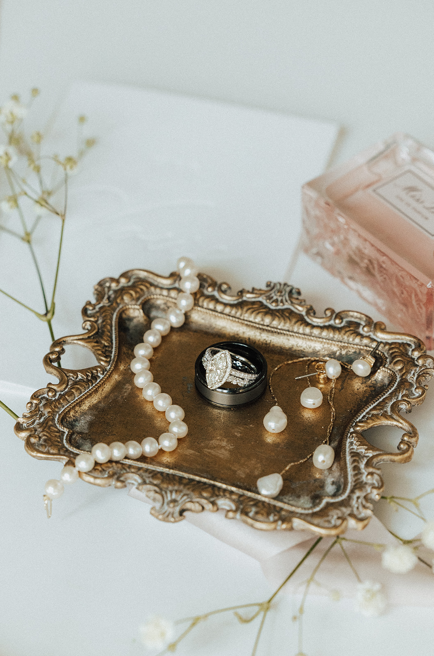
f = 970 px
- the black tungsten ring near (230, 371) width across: 2.2cm
